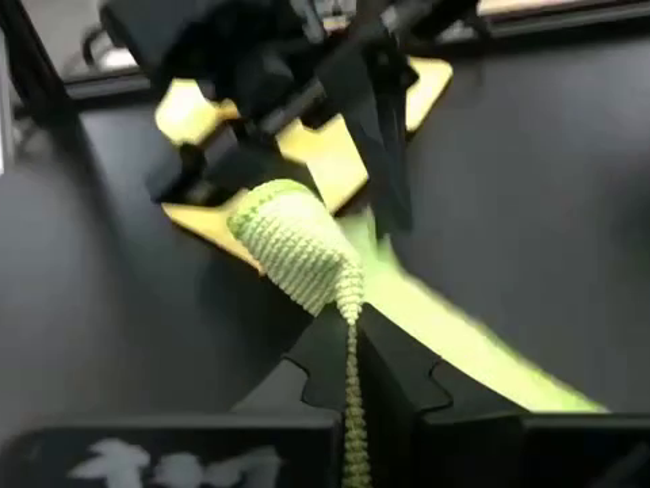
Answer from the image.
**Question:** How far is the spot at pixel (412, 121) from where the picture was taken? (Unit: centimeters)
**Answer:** It's 34.0 centimeters away.

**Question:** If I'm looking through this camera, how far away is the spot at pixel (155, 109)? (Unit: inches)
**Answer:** The spot at pixel (155, 109) sits about 16.6 inches away.

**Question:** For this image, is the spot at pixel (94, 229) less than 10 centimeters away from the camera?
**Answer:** No

